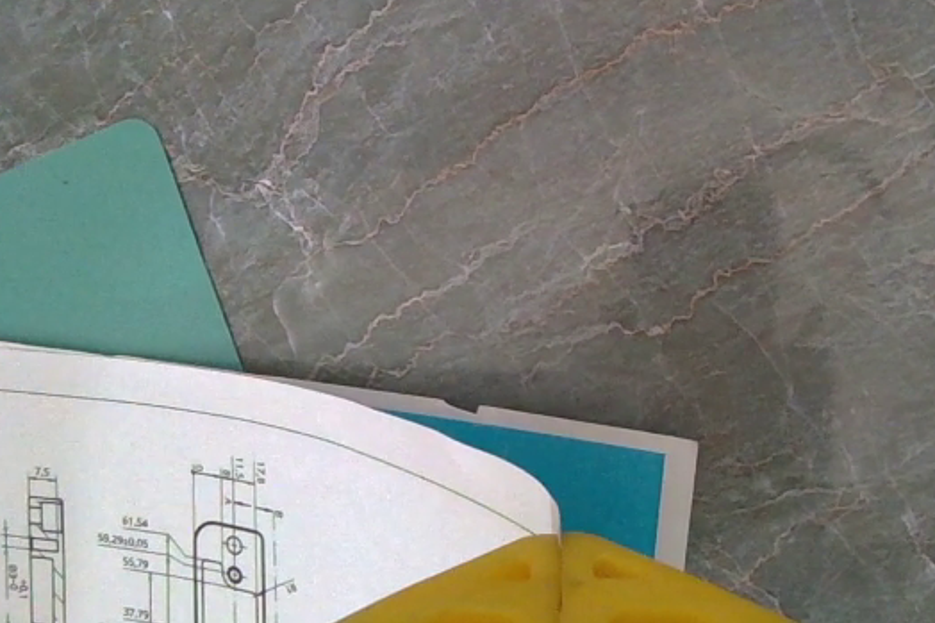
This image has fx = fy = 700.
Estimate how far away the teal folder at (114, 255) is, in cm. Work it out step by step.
Actual span ≈ 5.0 cm
Edges: (114, 125), (114, 352)
Span in pixels = 352 − 125 = 227 px
Depth = focal length × actual span ÷ span in pixels = 700 × 5.0 ÷ 227 = 15.4 cm
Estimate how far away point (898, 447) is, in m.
0.127
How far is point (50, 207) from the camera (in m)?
0.155
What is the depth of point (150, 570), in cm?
15.2
